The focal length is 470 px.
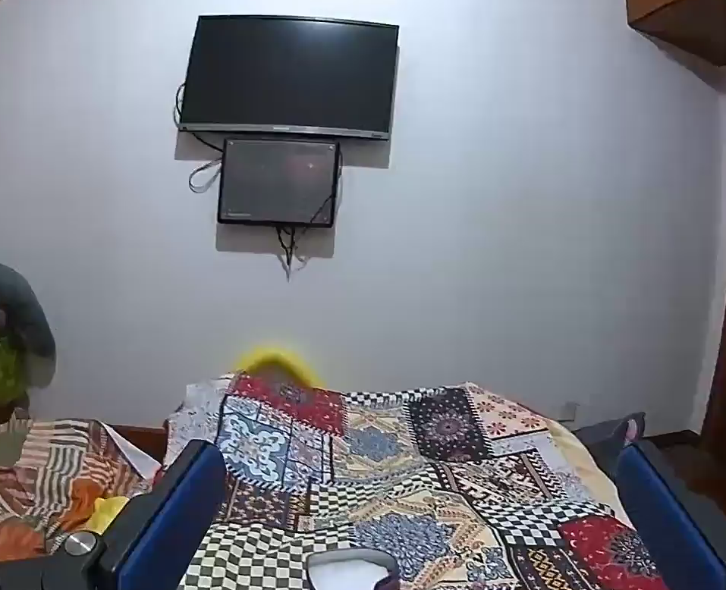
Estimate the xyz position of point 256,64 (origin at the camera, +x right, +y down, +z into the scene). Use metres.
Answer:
(-0.385, -0.790, 1.448)

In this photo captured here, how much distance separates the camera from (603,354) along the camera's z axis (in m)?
1.827

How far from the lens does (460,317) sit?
172.4 centimetres

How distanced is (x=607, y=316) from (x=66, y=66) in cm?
248.4

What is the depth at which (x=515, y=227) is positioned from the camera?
1.703 metres

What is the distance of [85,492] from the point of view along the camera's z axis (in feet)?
2.732

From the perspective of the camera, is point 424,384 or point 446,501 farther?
point 424,384

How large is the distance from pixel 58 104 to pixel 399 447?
1.739 metres

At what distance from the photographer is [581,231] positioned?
173.7 centimetres

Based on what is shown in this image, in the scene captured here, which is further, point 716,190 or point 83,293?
point 716,190

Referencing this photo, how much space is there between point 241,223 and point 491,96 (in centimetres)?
103.2

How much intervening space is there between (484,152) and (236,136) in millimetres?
898

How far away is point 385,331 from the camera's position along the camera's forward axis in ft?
5.567

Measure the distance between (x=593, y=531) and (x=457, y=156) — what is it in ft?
4.628

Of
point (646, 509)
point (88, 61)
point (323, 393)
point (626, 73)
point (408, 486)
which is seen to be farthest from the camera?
point (626, 73)

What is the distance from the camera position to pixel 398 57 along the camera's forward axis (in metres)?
1.570

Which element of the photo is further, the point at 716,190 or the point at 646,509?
the point at 716,190

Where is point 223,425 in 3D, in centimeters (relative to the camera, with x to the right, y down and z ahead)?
(-24.8, 22.3, 76.8)

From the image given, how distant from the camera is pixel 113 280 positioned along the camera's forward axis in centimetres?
154.8

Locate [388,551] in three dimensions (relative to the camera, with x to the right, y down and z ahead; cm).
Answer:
(2.2, 30.3, 49.3)

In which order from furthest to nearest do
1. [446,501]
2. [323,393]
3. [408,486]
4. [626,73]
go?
[626,73], [323,393], [408,486], [446,501]

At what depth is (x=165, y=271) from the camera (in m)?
1.573

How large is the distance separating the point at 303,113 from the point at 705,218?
6.250 feet
